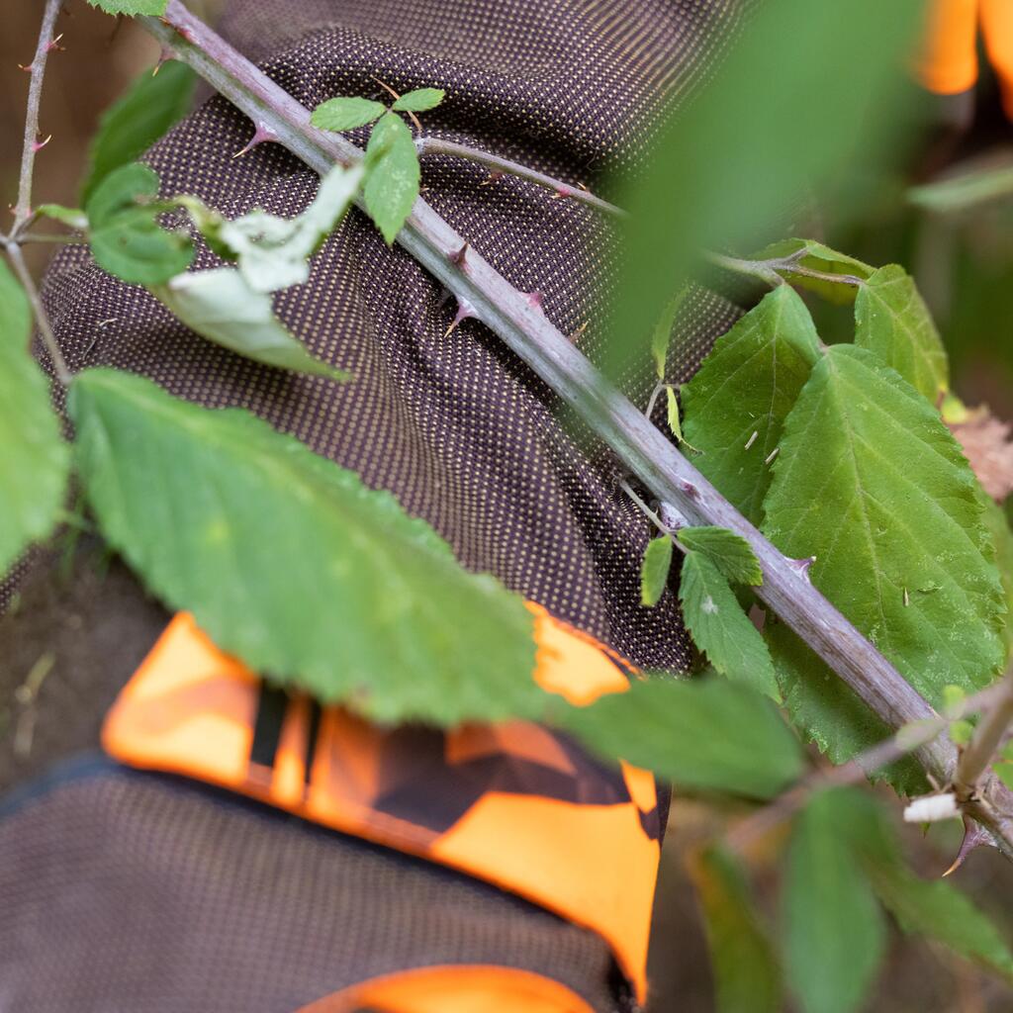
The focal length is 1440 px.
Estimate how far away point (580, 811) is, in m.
0.265
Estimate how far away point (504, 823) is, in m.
0.256
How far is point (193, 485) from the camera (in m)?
0.249
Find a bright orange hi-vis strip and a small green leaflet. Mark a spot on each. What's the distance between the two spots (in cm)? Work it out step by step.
Bright orange hi-vis strip: at (463, 771), depth ~ 25.8 cm
Small green leaflet: at (297, 562), depth ~ 23.8 cm
Difference in the image plane ~ 4.7 cm
Depth difference = 25.8 - 23.8 = 2.0 cm
Total distance = sqrt(difference in the image plane**2 + depth difference**2) = sqrt(4.7**2 + 2.0**2) = 5.1 cm
